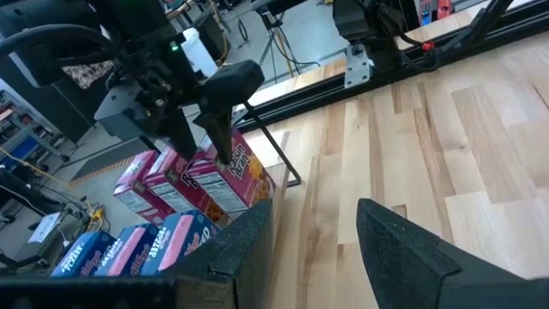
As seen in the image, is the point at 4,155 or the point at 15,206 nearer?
the point at 4,155

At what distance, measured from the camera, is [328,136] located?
555 mm

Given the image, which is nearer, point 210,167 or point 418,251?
point 418,251

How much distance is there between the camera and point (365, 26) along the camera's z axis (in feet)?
1.624

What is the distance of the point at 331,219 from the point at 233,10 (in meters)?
5.833

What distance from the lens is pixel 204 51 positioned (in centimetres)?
418.9

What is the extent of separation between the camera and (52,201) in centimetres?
316.2

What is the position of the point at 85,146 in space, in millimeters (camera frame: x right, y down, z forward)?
(-2889, -118, 4894)

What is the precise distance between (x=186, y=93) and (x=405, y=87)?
1.280ft

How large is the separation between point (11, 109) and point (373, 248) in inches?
233.67

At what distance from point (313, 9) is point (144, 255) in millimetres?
4368

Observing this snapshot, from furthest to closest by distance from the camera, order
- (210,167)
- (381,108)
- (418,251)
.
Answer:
(381,108) > (210,167) > (418,251)

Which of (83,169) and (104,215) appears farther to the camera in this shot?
(83,169)

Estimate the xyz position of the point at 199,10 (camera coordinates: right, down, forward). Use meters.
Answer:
(-1.141, -2.216, 4.861)

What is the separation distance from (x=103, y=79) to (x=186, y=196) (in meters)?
6.168

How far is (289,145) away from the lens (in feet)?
1.957

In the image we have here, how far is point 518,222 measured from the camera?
294mm

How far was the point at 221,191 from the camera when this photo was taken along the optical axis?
0.379 meters

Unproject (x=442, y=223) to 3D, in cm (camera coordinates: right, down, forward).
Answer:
(18.4, 7.5, 33.4)

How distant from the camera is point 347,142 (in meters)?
0.516

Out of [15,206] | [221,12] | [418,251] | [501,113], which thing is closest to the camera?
[418,251]

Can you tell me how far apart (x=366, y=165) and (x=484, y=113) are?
171 millimetres

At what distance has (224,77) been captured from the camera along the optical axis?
295mm
